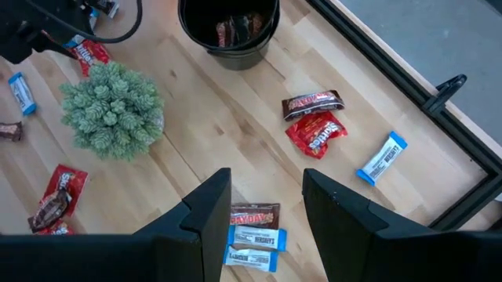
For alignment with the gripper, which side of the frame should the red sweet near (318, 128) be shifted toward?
left
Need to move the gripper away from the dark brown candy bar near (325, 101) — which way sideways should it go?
left
